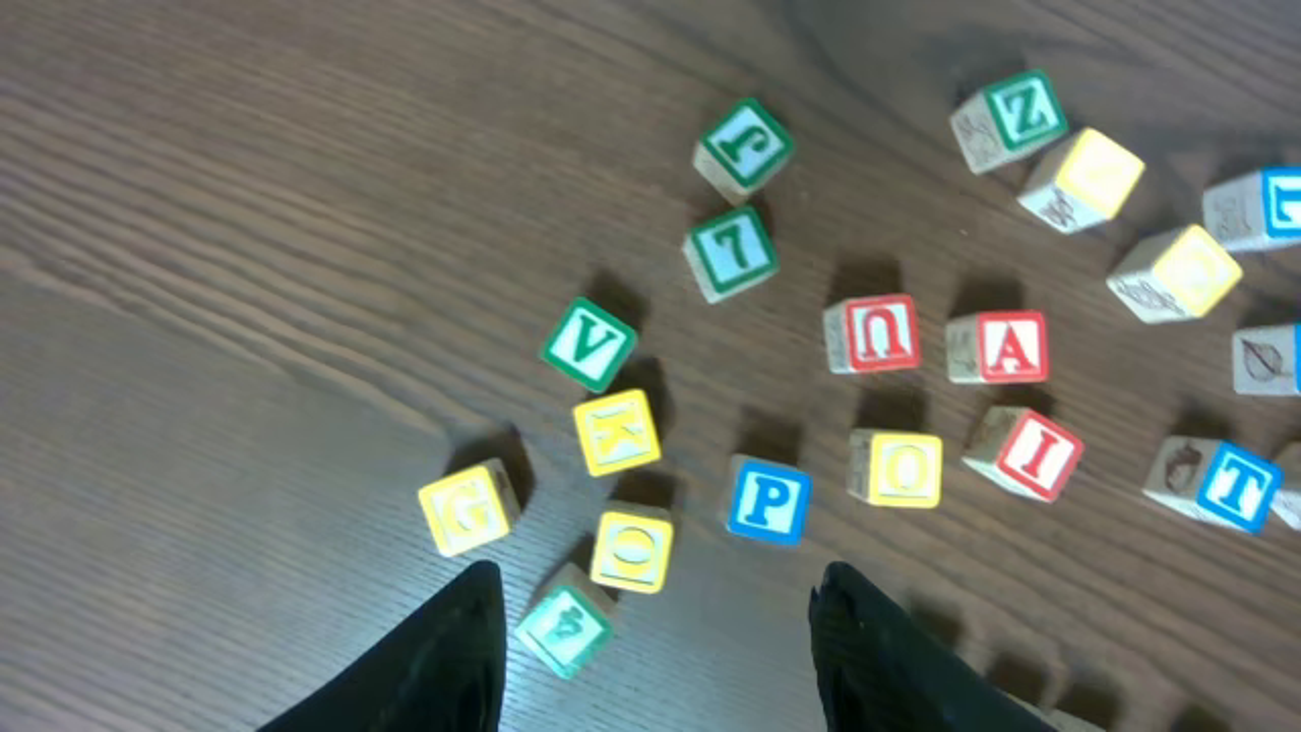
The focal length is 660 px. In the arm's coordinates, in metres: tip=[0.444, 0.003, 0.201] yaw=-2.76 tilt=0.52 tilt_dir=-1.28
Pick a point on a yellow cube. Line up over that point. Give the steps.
Yellow cube: pixel (612, 419)
Where the gripper would land: (630, 474)
Error right in the image ≈ -0.007 m
Error up in the image ≈ 0.022 m
Image right, in the arm's axes = (cos(yaw), sin(yaw)) = (cos(-2.76), sin(-2.76)) = (-0.928, -0.372)
Image up, in the arm's axes = (-sin(yaw), cos(yaw)) = (0.372, -0.928)
Move = error right · image right + error up · image up = -0.007 · (-0.928, -0.372) + 0.022 · (0.372, -0.928) = (0.015, -0.018) m
Goal = tip + move = (0.444, 0.003) + (0.015, -0.018) = (0.459, -0.015) m
Distance to move = √(0.015² + (-0.018)²) = 0.023 m
Lined up already (within 0.02 m)? 0.023 ≥ 0.02, so no
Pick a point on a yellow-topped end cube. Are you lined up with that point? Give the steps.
Yellow-topped end cube: pixel (635, 535)
Where the gripper would land: (630, 474)
Error right in the image ≈ 0.003 m
Error up in the image ≈ -0.026 m
Image right, in the arm's axes = (cos(yaw), sin(yaw)) = (cos(-2.76), sin(-2.76)) = (-0.928, -0.372)
Image up, in the arm's axes = (-sin(yaw), cos(yaw)) = (0.372, -0.928)
Move = error right · image right + error up · image up = 0.003 · (-0.928, -0.372) + (-0.026) · (0.372, -0.928) = (-0.012, 0.023) m
Goal = tip + move = (0.444, 0.003) + (-0.012, 0.023) = (0.432, 0.026) m
Distance to move = √((-0.012)² + 0.023²) = 0.026 m
Lined up (within 0.02 m)? 0.026 ≥ 0.02, so no
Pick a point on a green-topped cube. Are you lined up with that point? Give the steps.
Green-topped cube: pixel (747, 145)
Where the gripper would land: (630, 474)
Error right in the image ≈ 0.048 m
Error up in the image ≈ 0.137 m
Image right, in the arm's axes = (cos(yaw), sin(yaw)) = (cos(-2.76), sin(-2.76)) = (-0.928, -0.372)
Image up, in the arm's axes = (-sin(yaw), cos(yaw)) = (0.372, -0.928)
Move = error right · image right + error up · image up = 0.048 · (-0.928, -0.372) + 0.137 · (0.372, -0.928) = (0.006, -0.145) m
Goal = tip + move = (0.444, 0.003) + (0.006, -0.145) = (0.450, -0.142) m
Distance to move = √(0.006² + (-0.145)²) = 0.145 m
Lined up (within 0.02 m)? 0.145 ≥ 0.02, so no
